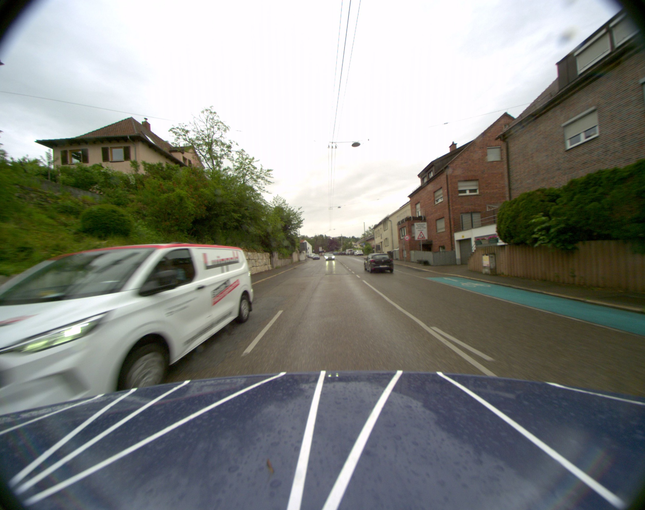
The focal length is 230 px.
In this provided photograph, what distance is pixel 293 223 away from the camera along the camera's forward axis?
1553 inches

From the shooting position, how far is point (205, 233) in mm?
15724

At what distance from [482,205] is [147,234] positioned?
23983 mm

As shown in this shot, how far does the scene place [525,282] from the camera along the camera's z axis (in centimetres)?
1051

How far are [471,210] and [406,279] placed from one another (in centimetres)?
1107

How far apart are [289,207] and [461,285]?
3577 cm

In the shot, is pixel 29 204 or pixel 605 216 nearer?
pixel 605 216

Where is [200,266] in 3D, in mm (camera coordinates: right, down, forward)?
(-2335, 165, 4283)

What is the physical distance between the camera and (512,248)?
36.4ft

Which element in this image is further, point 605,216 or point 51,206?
point 51,206

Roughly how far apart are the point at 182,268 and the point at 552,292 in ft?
38.9

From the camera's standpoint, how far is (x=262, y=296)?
10.0 m

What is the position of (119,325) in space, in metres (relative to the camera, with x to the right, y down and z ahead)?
(-2.17, 0.72, 2.40)

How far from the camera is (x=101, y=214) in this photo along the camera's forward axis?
8493 mm

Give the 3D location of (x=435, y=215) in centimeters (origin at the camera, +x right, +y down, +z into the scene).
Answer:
(1146, -427, 2318)

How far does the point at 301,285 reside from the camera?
1272 cm

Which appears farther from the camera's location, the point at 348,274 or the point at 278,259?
the point at 278,259

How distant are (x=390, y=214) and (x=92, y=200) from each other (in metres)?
33.0

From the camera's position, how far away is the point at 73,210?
948cm

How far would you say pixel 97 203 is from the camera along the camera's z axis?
1122 centimetres

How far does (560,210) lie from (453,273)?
738 centimetres

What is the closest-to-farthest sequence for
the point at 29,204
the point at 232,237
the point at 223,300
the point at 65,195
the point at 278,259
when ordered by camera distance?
1. the point at 223,300
2. the point at 29,204
3. the point at 65,195
4. the point at 232,237
5. the point at 278,259

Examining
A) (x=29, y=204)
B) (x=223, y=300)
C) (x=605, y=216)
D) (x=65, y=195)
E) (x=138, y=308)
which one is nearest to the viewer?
(x=138, y=308)
